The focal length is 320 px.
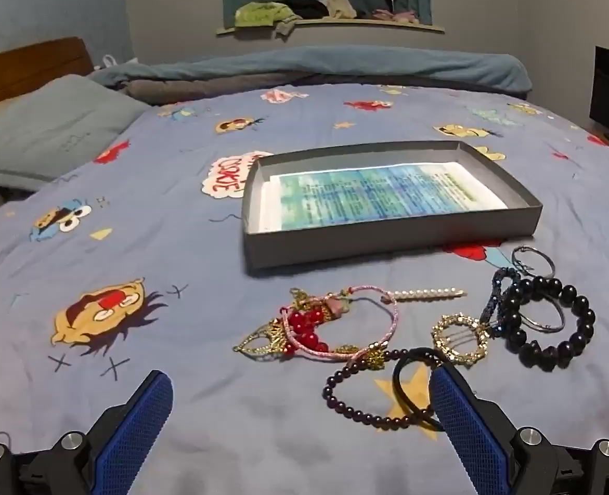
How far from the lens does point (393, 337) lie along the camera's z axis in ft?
0.656

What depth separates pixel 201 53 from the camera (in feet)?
6.394

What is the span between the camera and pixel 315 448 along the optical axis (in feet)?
0.477

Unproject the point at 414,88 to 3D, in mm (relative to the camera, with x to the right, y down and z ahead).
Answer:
(398, -593, 1026)

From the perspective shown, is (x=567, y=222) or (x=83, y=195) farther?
(x=83, y=195)

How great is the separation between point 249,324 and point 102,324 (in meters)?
0.126

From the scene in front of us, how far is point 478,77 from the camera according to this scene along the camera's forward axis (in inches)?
39.59

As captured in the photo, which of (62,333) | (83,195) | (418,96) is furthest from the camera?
(418,96)

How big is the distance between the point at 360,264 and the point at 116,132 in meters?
0.861

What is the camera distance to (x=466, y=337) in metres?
0.190

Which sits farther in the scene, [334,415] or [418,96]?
[418,96]

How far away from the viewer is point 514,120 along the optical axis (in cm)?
67.8

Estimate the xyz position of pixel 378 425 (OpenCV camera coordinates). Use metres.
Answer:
(0.042, 0.097, 0.153)

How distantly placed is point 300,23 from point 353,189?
2.116 m

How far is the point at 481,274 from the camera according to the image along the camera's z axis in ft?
0.788

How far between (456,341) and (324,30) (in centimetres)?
236.0

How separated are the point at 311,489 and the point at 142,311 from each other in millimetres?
188

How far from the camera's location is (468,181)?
377 millimetres

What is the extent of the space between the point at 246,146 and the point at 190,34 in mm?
2024

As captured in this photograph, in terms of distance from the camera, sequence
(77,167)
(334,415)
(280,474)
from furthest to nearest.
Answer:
(77,167) > (334,415) > (280,474)

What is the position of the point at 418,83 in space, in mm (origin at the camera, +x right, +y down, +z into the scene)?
(430, -636, 1060)

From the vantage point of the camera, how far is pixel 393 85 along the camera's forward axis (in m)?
1.077

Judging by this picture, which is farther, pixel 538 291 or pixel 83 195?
pixel 83 195
